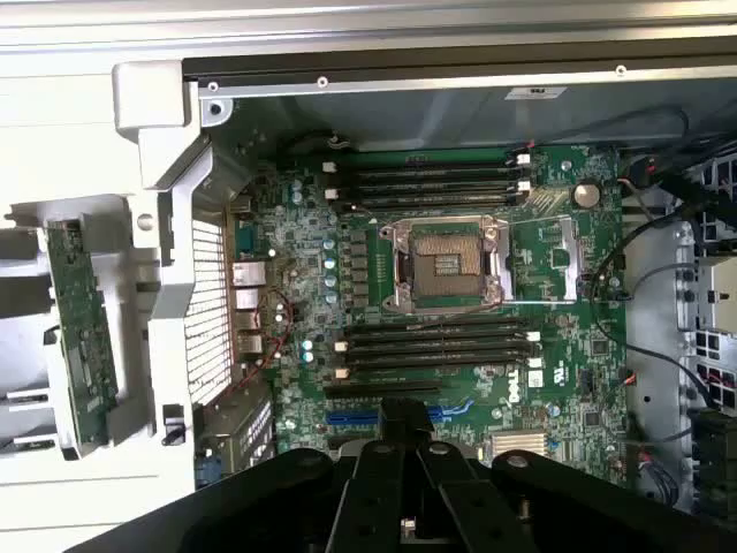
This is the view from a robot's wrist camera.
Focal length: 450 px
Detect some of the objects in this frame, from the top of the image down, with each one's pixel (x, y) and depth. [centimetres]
black cable: [677, 111], 27.8 cm
black cable: [329, 138], 32.1 cm
black cable: [668, 159], 34.8 cm
black cable: [684, 161], 34.6 cm
black cable: [677, 214], 34.3 cm
green circuit board: [336, 271], 35.8 cm
green circuit board: [85, 339], 32.2 cm
black cable: [669, 490], 35.7 cm

